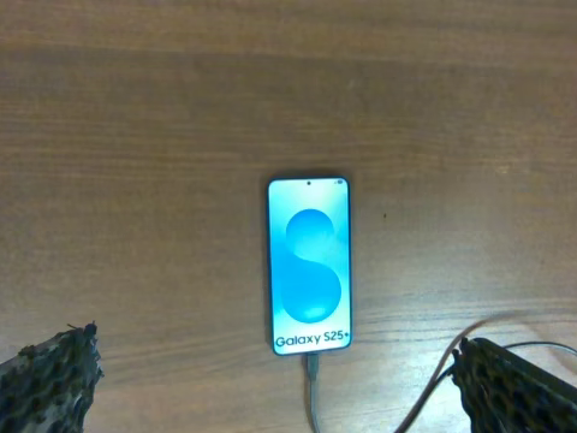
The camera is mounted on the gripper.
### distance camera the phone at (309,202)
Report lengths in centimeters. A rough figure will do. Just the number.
34

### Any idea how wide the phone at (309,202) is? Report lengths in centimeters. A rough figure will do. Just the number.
7

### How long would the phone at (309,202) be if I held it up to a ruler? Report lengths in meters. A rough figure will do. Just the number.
0.16

